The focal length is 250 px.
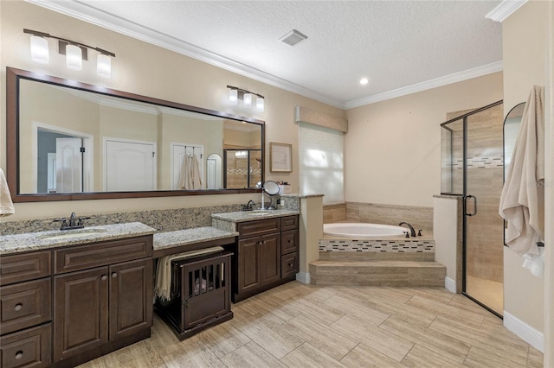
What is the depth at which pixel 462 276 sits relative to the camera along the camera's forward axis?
2855 mm

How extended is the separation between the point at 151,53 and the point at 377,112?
351 cm

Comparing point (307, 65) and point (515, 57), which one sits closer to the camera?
point (515, 57)

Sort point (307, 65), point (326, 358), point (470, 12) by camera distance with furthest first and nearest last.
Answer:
point (307, 65) → point (470, 12) → point (326, 358)

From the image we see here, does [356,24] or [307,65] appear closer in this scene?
[356,24]

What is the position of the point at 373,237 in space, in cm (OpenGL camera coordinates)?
(125, -69, -330)

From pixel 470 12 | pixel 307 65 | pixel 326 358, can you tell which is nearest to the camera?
pixel 326 358

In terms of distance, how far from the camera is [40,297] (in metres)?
1.59

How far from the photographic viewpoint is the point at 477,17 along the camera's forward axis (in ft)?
7.50

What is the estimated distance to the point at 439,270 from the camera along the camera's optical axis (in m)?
3.00

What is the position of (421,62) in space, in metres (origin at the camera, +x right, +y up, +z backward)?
(1.79, 1.51, -3.16)

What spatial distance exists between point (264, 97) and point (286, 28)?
1.14 metres

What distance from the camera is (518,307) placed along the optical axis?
6.83ft

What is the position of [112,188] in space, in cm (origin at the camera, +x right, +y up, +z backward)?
(-148, -4, -229)

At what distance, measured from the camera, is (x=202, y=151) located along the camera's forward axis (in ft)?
9.39

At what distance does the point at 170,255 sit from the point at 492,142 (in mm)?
3798

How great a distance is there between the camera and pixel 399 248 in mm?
3205

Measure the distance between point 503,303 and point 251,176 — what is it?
2872mm

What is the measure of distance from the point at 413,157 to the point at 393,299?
227 centimetres

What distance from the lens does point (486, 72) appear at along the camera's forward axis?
324 cm

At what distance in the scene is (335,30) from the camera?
249cm

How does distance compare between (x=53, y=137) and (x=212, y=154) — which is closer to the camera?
(x=53, y=137)

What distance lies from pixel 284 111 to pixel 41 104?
8.84 feet
